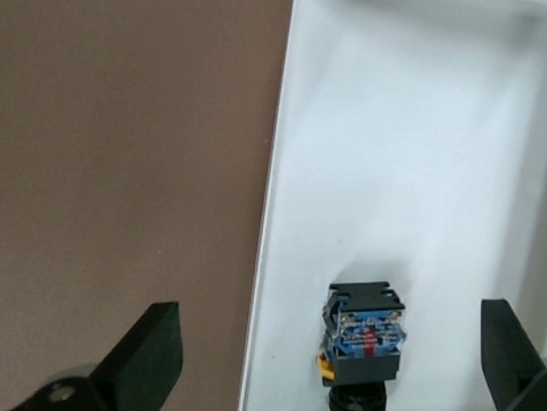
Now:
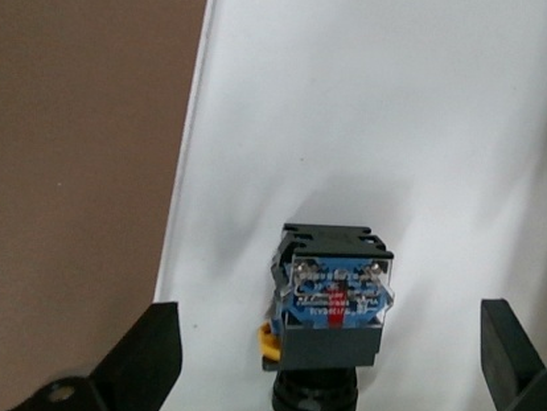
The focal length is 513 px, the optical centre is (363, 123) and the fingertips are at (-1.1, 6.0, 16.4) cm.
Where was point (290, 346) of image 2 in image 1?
[340, 370]
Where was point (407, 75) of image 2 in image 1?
[409, 178]
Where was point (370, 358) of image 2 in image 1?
[393, 374]
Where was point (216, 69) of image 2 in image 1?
[280, 187]
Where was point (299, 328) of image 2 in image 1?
[345, 358]
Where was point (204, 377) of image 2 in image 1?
[282, 389]
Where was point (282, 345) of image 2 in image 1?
[335, 369]
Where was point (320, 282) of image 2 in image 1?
[357, 327]
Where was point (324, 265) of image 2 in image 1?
[359, 317]
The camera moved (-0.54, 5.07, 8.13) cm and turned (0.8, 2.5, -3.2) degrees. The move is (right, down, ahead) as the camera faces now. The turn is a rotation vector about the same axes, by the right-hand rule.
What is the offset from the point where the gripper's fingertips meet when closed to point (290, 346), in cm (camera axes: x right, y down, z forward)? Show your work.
In image 1: (340, 370)
Lens distortion: small
Without the rotation = (340, 370) rotated by (-0.8, -2.5, 3.2) degrees = (303, 377)
Shift in y = 377 - 346 = 31 px
Pixels from centre = 377 - 123 = 254 px
Depth = (focal length × move down - pixels from centre × move ahead) / shift = (513 × 5.07 - 254 × 8.13) / 31 = (2600.91 - 2065.02) / 31 = 535.89 / 31 = 17.3 cm
Right of the camera = (x - centre x) × depth / focal length = (290 - 363) × 17.3 / 513 = -2.5 cm
Down from the camera = (y - centre y) × depth / focal length = (346 - 123) × 17.3 / 513 = 7.5 cm
Offset = (right, down, depth) - fingertips = (-2.5, 7.5, 17.3) - (-1.1, 6.0, 16.4) = (-1.4, 1.5, 0.9) cm
Would closing now pinch that exact spot? maybe
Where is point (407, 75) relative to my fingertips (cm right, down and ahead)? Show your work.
In image 1: (409, 178)
Lens distortion: small
Without the rotation = (409, 178) rotated by (-0.8, -2.5, 3.2) degrees = (383, 187)
Shift in y = 187 - 75 = 112 px
Pixels from centre = 187 - 123 = 64 px
Depth = (focal length × move down - pixels from centre × move ahead) / shift = (513 × 5.07 - 64 × 8.13) / 112 = (2600.91 - 520.32) / 112 = 2080.59 / 112 = 18.6 cm
Right of the camera = (x - centre x) × depth / focal length = (407 - 363) × 18.6 / 513 = 1.6 cm
Down from the camera = (y - centre y) × depth / focal length = (75 - 123) × 18.6 / 513 = -1.7 cm
Offset = (right, down, depth) - fingertips = (1.6, -1.7, 18.6) - (-1.1, 6.0, 16.4) = (2.7, -7.7, 2.2) cm
Would closing now pinch that exact spot? no
